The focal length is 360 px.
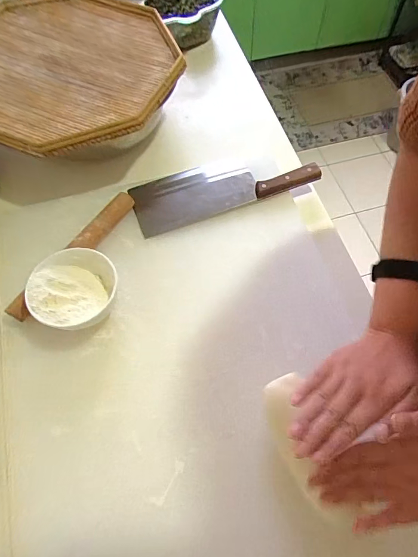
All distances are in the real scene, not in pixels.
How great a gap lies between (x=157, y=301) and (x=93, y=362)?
120mm

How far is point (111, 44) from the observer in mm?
669

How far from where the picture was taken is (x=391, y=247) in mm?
372

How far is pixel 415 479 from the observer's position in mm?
312

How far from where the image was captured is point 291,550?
38.3 centimetres

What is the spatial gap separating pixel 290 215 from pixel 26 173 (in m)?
0.519

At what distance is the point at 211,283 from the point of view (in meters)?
0.544

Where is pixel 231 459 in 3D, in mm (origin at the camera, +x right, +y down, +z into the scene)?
(29, 226, 434)

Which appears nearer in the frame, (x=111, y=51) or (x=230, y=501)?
(x=230, y=501)

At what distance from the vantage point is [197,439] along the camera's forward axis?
1.461 ft

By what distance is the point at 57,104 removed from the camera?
592 mm

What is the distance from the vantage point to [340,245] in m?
0.560

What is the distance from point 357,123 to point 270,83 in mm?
497

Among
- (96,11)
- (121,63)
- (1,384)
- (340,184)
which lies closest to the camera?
(1,384)

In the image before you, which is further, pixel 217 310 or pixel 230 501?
pixel 217 310

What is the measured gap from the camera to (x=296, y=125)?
1.773 metres

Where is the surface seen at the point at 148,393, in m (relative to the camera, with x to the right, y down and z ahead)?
(-0.077, 0.153, 0.473)

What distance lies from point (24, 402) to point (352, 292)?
475 mm

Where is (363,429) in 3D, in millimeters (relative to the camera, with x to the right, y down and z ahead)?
(150, 146, 323)

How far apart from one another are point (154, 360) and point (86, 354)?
0.307 feet

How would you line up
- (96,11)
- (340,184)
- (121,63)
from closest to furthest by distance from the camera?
(121,63) < (96,11) < (340,184)

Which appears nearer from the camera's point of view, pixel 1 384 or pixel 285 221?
pixel 1 384

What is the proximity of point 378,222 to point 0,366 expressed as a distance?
1.467 meters
